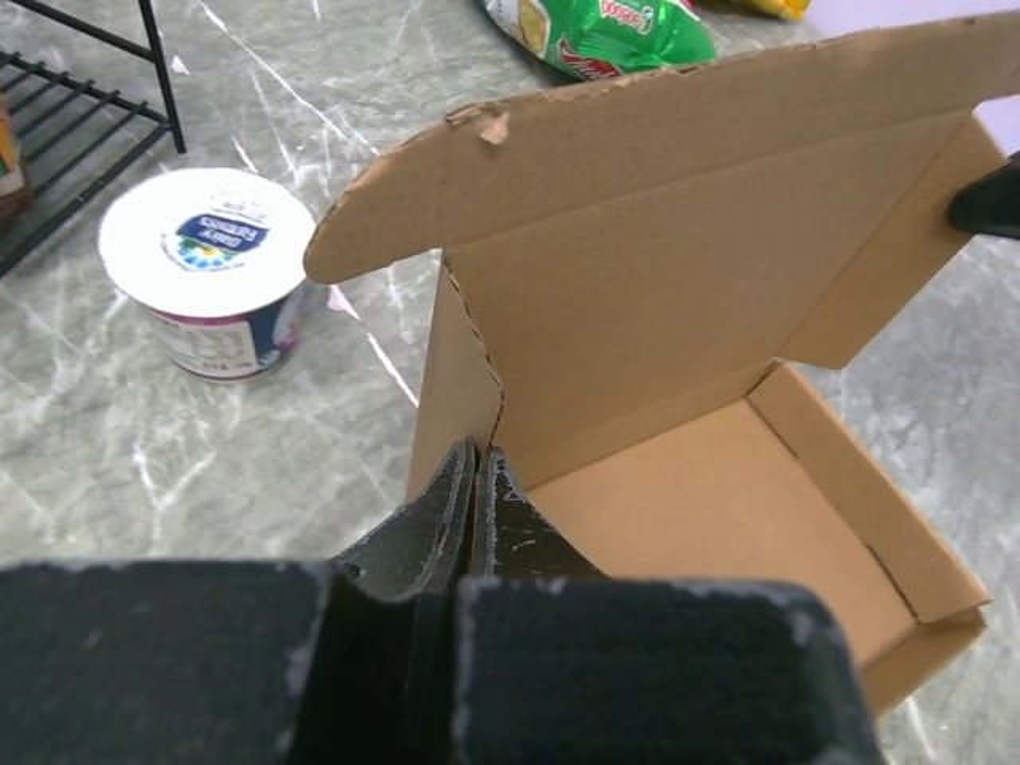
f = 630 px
Please identify which of the box at pixel (657,235) and the yogurt cup at pixel (203,246) is nearest the camera.
The box
how wide the yogurt cup at pixel (203,246) is in cm?
6.7 cm
